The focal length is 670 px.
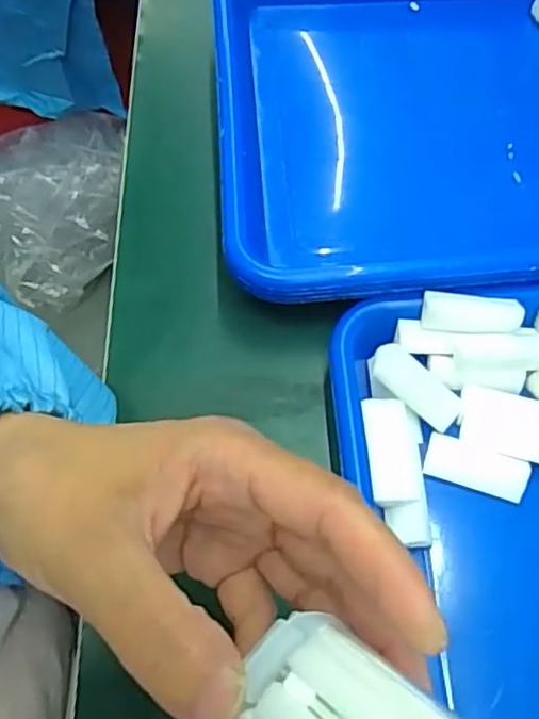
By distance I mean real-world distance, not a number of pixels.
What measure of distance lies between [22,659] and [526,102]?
396 mm

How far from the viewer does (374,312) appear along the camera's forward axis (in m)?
0.326

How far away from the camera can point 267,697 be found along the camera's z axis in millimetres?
166

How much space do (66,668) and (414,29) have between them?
429 mm

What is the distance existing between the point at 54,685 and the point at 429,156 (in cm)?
33.9

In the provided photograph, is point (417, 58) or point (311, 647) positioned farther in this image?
point (417, 58)

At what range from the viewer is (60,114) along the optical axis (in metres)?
1.118

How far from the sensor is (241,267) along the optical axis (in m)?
0.323

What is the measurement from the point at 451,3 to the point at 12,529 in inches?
16.59

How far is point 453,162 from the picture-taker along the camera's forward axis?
15.15 inches

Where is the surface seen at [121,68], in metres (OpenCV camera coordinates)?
(-0.220, -0.455, 1.031)

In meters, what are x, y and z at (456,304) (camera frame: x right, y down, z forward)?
(0.093, -0.028, 0.316)

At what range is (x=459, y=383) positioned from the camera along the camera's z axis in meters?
0.316

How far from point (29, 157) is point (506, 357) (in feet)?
3.251

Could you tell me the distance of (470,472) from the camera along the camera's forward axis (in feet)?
1.001

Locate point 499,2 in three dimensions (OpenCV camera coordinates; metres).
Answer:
(0.160, -0.246, 0.430)

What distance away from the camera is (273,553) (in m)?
0.221

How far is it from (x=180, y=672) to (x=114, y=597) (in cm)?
2.4

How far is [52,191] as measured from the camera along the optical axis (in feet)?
3.449
